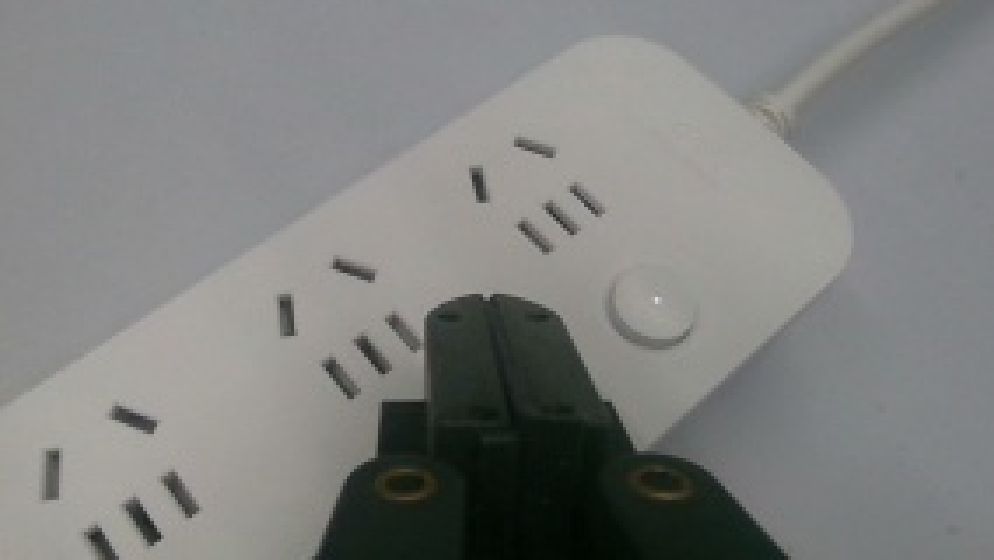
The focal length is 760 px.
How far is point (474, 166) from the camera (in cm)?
14.0
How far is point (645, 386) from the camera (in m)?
0.122
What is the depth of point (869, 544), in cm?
14.3
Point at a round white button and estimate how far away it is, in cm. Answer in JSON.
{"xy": [652, 309], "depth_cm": 12.7}
